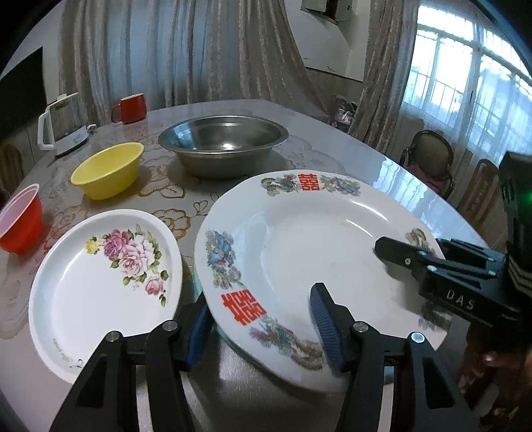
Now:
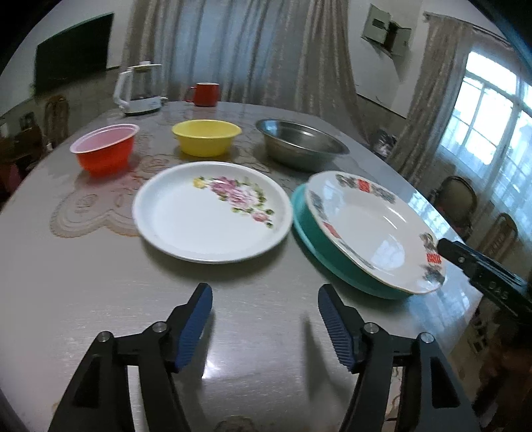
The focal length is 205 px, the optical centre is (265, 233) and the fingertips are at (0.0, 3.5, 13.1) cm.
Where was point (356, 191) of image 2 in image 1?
[298, 195]
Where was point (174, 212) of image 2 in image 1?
[69, 297]
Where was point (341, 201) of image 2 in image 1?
[271, 222]
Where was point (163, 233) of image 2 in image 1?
[61, 330]
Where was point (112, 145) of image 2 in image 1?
[18, 219]
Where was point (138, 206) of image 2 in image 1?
[34, 303]
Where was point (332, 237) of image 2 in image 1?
[236, 326]
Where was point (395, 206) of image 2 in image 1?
[361, 197]
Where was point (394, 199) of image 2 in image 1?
[358, 188]
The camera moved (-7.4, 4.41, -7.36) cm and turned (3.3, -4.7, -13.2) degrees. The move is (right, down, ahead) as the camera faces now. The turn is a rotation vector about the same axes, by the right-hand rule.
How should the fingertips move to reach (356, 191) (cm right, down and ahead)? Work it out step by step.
Match in image 1: (298, 195)
Lens distortion: too large to triangulate
Depth by eye ≈ 26.1 cm
Right of the camera ≈ 12.7 cm
Down from the camera ≈ -5.7 cm
From the fingertips = (right, down, depth) - fingertips = (12.7, -5.7, 26.1) - (0.0, 3.5, 13.1) = (12.7, -9.2, 13.0) cm
Between the fingers? no
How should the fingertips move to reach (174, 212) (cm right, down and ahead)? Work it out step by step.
Match in image 1: (69, 297)
Lens distortion: too large to triangulate
Depth by eye ≈ 18.8 cm
Right of the camera ≈ -9.0 cm
Down from the camera ≈ -2.1 cm
From the fingertips = (right, down, depth) - fingertips = (-9.0, -2.1, 18.8) - (0.0, 3.5, 13.1) = (-9.0, -5.6, 5.7) cm
Between the fingers? no
